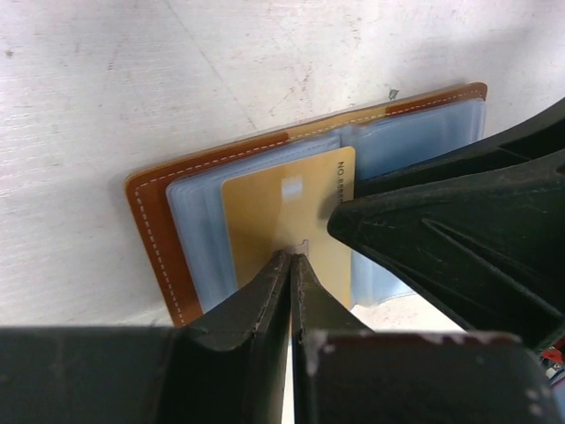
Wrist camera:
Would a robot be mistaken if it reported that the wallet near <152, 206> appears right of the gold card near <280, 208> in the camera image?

Yes.

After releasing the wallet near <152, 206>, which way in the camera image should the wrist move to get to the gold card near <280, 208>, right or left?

Right.

